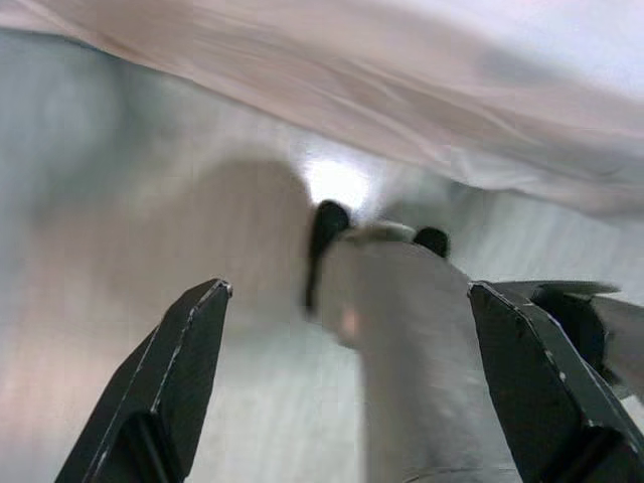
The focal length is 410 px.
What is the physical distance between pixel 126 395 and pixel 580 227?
0.740 m

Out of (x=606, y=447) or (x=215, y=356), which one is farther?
(x=215, y=356)

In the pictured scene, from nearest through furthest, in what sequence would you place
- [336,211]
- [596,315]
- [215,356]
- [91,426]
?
[91,426]
[215,356]
[596,315]
[336,211]

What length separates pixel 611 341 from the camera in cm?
32.0

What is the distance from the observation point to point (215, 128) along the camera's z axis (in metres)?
0.586

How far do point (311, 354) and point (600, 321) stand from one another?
414mm

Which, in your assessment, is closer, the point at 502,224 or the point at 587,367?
the point at 587,367

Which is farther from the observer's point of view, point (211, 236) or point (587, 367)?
point (211, 236)

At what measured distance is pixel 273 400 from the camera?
654 millimetres

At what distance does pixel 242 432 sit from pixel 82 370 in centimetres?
26.5

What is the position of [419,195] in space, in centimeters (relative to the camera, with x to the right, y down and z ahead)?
(14.3, -6.6, 62.2)

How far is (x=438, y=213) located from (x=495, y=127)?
0.387 metres

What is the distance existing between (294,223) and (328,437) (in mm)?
357

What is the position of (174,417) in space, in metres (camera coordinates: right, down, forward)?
(-0.027, 0.032, 0.073)

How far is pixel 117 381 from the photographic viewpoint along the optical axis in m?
0.071

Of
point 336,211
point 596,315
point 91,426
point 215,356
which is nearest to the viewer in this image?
point 91,426

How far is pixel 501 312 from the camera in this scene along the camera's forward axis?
0.312 feet

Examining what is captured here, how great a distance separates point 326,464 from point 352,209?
42.7 cm

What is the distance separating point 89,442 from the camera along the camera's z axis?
6.2 centimetres

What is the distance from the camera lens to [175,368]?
75 millimetres

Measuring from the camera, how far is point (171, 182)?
0.596 meters

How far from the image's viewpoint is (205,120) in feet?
1.914

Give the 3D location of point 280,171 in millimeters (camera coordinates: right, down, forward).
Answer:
(-65, -99, 601)
